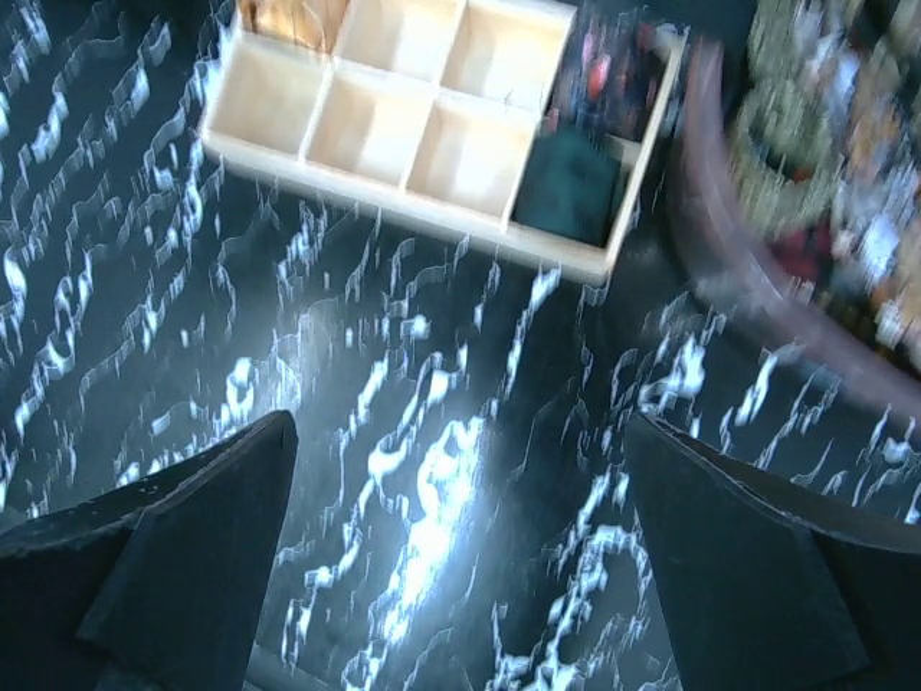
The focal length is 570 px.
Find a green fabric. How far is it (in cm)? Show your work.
Pixel: (570, 193)
Endpoints: (558, 233), (587, 138)
Size in the image = √((587 − 558)² + (233 − 138)²) = 99 px
Actual size ≈ 6.6 cm
Distance from the camera = focal length × actual size / size in the image = 570 × 6.6 / 99 = 38.0 cm
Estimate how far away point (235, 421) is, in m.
0.449
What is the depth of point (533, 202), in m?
0.375
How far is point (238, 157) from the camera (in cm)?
41.1
